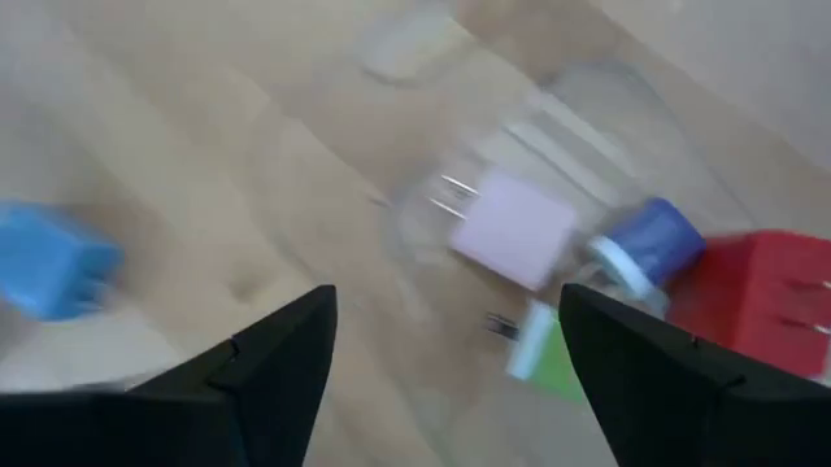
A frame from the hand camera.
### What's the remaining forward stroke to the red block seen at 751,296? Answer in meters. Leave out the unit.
0.024

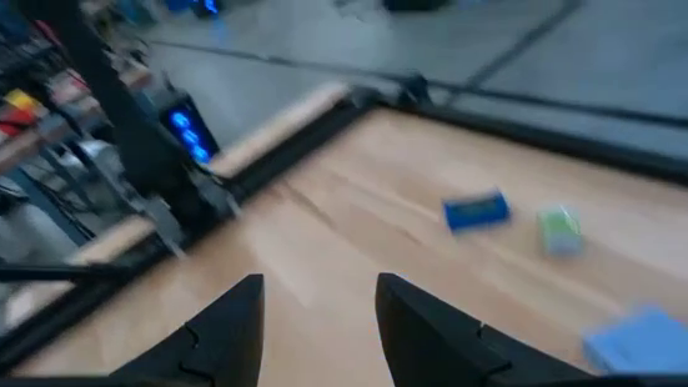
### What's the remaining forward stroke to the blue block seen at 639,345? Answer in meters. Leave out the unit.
0.136

